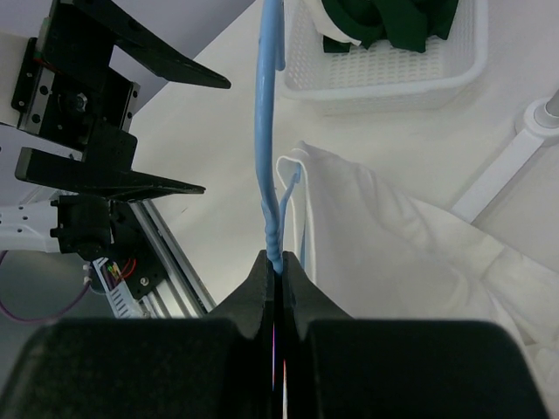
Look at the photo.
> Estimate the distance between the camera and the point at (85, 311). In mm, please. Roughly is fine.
About 605 mm from the camera.
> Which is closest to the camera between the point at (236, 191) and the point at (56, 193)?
The point at (236, 191) sits closer.
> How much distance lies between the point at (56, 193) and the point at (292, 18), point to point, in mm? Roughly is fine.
They're about 605 mm apart.
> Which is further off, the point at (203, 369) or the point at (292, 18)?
The point at (292, 18) lies farther out.
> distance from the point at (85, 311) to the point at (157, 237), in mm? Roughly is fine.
About 188 mm, straight-line.
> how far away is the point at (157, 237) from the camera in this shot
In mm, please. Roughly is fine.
About 599 mm from the camera.
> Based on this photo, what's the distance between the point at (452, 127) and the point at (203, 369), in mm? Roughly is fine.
Looks like 533 mm.
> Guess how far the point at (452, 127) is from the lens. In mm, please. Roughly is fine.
It's 482 mm away.
